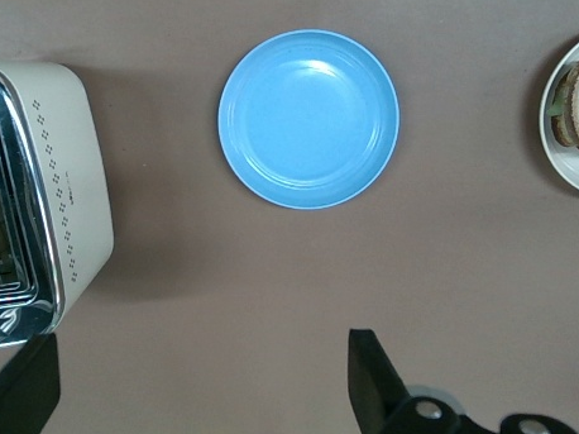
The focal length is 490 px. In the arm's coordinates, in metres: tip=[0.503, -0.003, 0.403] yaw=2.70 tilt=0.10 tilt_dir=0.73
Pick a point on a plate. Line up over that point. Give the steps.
Plate: pixel (307, 118)
Where the gripper would land: (242, 146)
Gap right in the image ≈ 0.074 m
Gap up in the image ≈ 0.031 m
Image right, in the arm's axes = (cos(yaw), sin(yaw)) = (cos(2.70), sin(2.70)) = (-0.904, 0.427)
Image up, in the arm's axes = (-sin(yaw), cos(yaw)) = (-0.427, -0.904)
Move = gap right * image right + gap up * image up = 0.074 * (-0.904, 0.427) + 0.031 * (-0.427, -0.904) = (-0.080, 0.004) m
Target = tip + move = (0.503, -0.003) + (-0.080, 0.004) = (0.423, 0.001) m
Distance to move = sqrt((-0.080)^2 + 0.004^2) = 0.080 m
Lined up before the move (within 0.02 m)? 0.080 >= 0.02, so no
